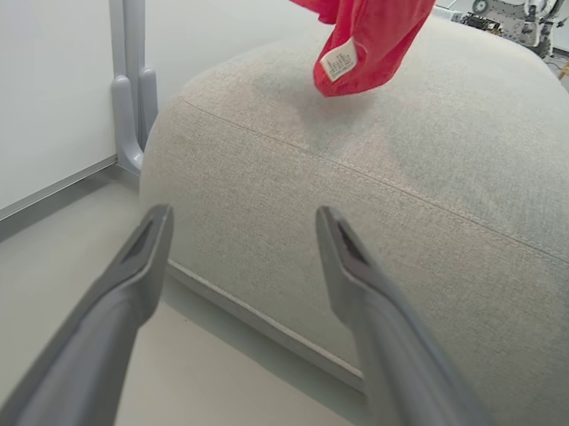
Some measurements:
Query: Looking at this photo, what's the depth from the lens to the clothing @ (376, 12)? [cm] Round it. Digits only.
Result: 30
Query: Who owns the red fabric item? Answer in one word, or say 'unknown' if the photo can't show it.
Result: Unknown
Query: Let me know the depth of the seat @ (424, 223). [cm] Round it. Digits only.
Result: 33
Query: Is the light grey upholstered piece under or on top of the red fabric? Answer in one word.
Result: Under
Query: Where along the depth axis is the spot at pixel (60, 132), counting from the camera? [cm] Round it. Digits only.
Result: 55
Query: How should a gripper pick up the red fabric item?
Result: Pinch a fold gently and lift slowly.
